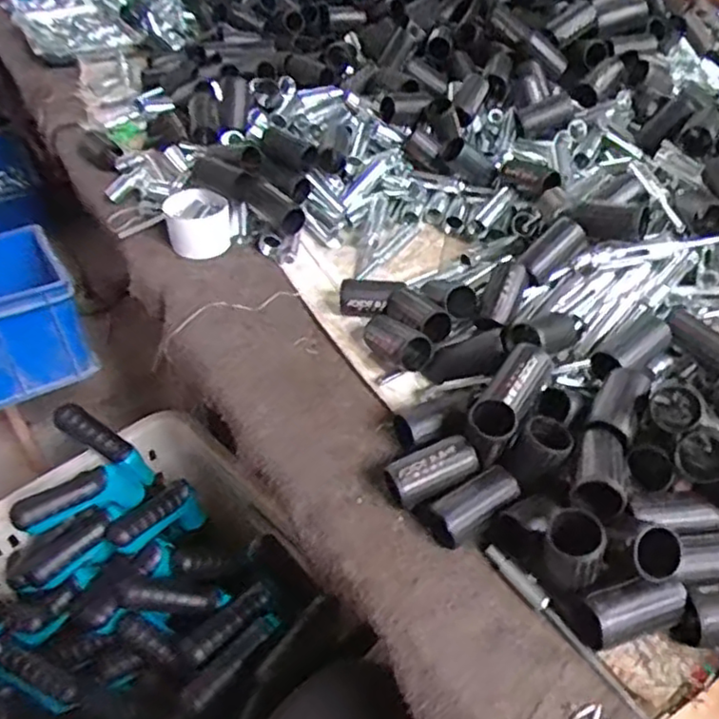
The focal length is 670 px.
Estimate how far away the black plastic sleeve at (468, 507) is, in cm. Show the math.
Edge pixels: (433, 536), (509, 473)
True span ≈ 6.7 cm
Span in pixels = √((509 − 433)² + (536 − 473)²) = 99 px
Distance from the camera = focal length × true span ÷ span in pixels = 670 × 6.7 ÷ 99 = 45.3 cm
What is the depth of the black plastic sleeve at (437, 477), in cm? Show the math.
Edge pixels: (390, 492), (473, 448)
True span ≈ 6.6 cm
Span in pixels = √((473 − 390)² + (492 − 448)²) = 94 px
Distance from the camera = focal length × true span ÷ span in pixels = 670 × 6.6 ÷ 94 = 47.0 cm
